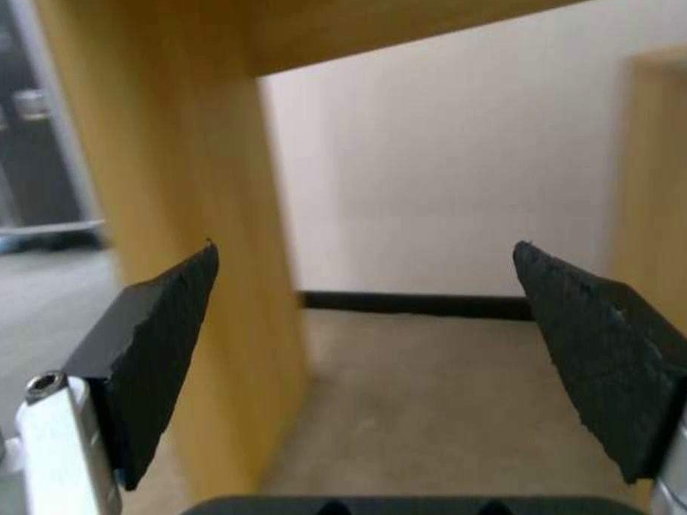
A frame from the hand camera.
Query: Which is the closer of the two, pixel (232, 115) or pixel (463, 417)?
[1] pixel (232, 115) [2] pixel (463, 417)
Result: 1
Query: Please tell me the depth of pixel (385, 288) as seen from the camera.
[1] 42.0 in [2] 26.1 in [3] 67.6 in [4] 16.2 in
Result: 1
Query: depth check: pixel (325, 138) vs pixel (154, 106), which is farther
[1] pixel (325, 138) [2] pixel (154, 106)
Result: 1
Query: Please estimate how far pixel (385, 288) lies from pixel (429, 159).
[1] 12.3 in [2] 6.3 in [3] 3.3 in [4] 23.8 in
Result: 1
Query: Calculate the distance from pixel (463, 417) to pixel (309, 126).
[1] 194.7 in [2] 99.7 in [3] 51.0 in [4] 26.1 in
Result: 4
